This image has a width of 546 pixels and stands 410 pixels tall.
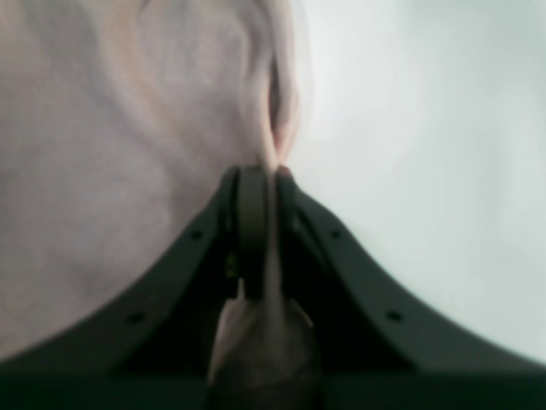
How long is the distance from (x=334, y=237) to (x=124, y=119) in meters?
0.10

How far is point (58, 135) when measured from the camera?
134 mm

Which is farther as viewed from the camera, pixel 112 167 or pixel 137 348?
pixel 112 167

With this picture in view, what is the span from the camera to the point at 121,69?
13.0 centimetres

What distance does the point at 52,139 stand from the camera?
0.442 feet

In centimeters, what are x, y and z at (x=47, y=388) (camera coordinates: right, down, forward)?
(-2.8, 2.3, 3.8)

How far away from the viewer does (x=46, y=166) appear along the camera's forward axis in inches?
5.31

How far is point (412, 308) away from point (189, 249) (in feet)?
0.17

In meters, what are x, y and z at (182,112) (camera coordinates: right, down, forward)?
(-0.038, -0.039, 0.130)

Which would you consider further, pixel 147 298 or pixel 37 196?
pixel 37 196

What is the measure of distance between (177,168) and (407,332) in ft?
0.36

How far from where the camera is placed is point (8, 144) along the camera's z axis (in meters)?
0.14

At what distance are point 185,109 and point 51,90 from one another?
0.06 m

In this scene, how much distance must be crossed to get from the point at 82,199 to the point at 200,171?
0.05 meters

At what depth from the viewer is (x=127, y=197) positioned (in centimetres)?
13.6

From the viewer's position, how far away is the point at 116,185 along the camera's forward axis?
13.5 centimetres

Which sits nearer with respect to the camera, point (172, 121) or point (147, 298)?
point (147, 298)

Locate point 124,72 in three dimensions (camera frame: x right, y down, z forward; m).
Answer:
(-0.063, -0.056, 0.130)

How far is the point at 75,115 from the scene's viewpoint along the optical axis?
134 mm

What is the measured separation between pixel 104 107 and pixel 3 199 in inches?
2.45

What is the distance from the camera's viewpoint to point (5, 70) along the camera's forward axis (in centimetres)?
13.5
